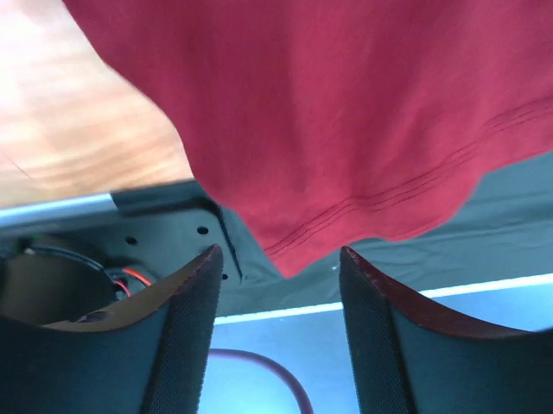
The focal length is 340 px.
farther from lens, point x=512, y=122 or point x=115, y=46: point x=512, y=122
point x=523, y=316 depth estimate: 26.7 cm
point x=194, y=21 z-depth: 12.2 cm
